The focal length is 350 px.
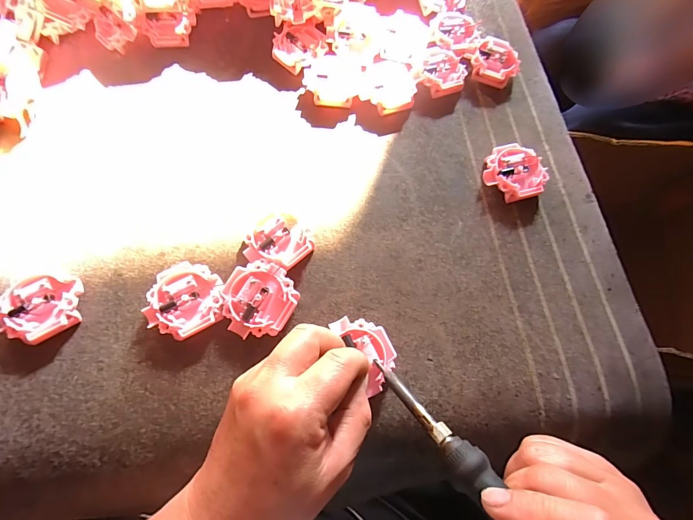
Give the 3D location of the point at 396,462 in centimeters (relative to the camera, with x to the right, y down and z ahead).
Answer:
(3.5, 14.4, 24.7)

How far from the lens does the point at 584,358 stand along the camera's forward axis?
0.260m

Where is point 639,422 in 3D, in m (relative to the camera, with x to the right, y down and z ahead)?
(0.217, 0.120, 0.257)

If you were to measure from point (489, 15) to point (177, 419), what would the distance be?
1.635 ft

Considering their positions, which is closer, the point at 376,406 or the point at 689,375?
the point at 376,406

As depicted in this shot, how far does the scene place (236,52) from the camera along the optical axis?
1.180 ft

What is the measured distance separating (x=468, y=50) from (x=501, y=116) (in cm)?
7.8

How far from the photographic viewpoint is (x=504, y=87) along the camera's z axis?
353 mm

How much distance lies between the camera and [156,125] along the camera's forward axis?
1.074 feet

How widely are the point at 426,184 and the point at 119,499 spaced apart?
0.329m

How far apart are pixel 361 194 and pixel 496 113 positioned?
0.545 feet

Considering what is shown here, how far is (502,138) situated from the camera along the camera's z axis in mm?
332

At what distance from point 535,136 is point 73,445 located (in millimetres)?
448

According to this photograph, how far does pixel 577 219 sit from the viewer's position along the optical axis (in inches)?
11.97

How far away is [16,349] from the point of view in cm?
24.7

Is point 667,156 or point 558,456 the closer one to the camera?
point 558,456

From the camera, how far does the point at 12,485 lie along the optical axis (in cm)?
22.6

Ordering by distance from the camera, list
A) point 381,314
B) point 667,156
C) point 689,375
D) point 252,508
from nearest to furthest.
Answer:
point 252,508
point 381,314
point 667,156
point 689,375

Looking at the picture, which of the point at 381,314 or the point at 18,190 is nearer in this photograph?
the point at 381,314

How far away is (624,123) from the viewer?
23.16 inches

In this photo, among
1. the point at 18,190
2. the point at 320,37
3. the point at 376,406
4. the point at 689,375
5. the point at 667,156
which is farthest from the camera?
the point at 689,375

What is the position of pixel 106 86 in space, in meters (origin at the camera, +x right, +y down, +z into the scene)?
(-0.231, -0.168, 0.335)

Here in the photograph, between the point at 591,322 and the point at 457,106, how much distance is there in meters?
0.228
